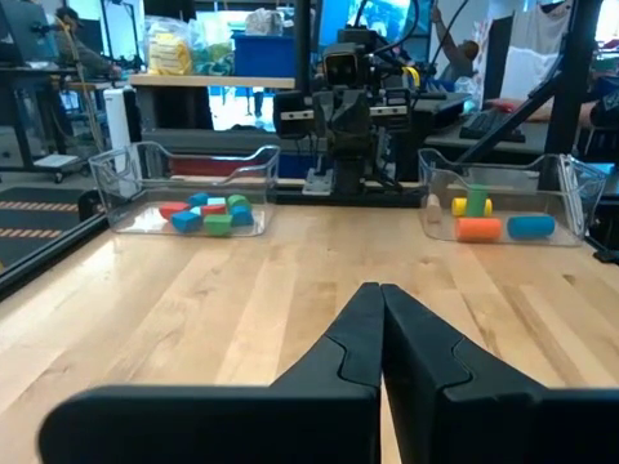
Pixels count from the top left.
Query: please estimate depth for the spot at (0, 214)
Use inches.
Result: It's 113.2 in away.
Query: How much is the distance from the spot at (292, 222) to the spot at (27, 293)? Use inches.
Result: Straight line: 13.8 in.
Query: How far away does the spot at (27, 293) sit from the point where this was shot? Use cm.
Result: The depth is 47.2 cm.
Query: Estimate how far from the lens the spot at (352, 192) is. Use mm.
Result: I'd say 746 mm.
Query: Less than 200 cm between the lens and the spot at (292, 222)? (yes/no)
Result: yes
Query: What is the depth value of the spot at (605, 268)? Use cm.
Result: 51.0 cm or so.
